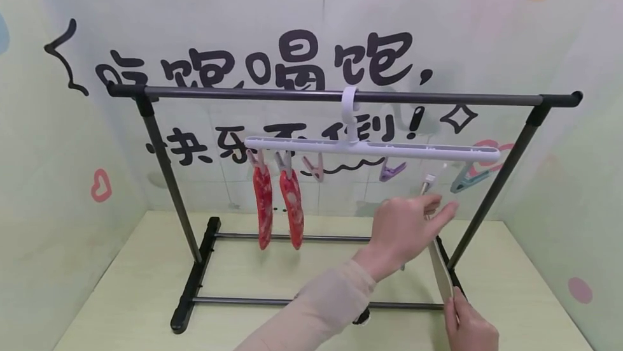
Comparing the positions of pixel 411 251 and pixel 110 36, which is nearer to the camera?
pixel 411 251

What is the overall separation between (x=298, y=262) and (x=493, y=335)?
399 millimetres

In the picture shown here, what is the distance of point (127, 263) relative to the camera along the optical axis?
0.713 m

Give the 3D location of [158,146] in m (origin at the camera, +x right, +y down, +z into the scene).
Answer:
(-0.237, -0.050, 0.461)

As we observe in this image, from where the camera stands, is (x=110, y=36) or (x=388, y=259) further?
(x=110, y=36)

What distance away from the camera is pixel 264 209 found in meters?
0.592

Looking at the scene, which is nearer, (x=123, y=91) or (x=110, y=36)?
(x=123, y=91)

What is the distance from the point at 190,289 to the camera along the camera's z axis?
25.53 inches

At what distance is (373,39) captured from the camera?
524mm

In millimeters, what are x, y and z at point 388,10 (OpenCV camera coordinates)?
(129, -305, 507)

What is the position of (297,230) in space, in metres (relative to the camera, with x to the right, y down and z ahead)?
(-0.029, 0.119, 0.605)

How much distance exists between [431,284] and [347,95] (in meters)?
0.528

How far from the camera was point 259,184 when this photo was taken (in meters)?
0.558

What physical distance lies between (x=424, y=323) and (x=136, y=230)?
728 mm

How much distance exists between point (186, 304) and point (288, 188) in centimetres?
34.3

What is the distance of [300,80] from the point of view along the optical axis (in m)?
0.579

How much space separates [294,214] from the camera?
1.875 ft

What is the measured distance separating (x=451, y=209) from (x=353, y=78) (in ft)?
1.037

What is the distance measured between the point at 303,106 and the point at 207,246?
0.443 meters

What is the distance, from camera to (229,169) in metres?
0.743

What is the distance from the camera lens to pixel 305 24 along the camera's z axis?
51.6cm
